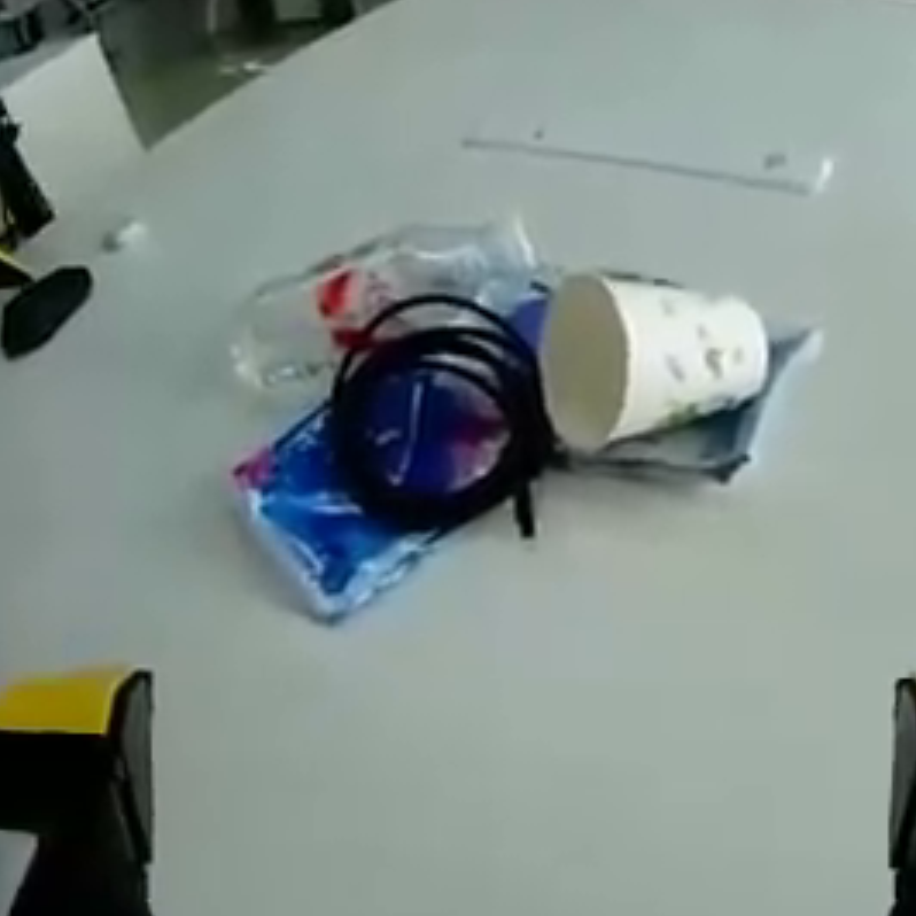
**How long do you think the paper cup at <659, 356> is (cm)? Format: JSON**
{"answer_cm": 9.5}

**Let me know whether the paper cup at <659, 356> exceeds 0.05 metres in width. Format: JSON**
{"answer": true}

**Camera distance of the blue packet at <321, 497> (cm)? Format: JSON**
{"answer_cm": 31.9}

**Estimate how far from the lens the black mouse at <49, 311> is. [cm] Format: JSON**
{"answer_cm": 51.4}

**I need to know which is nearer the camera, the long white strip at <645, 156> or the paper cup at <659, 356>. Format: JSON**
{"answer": "paper cup"}

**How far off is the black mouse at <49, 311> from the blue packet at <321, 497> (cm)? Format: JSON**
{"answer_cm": 36.7}

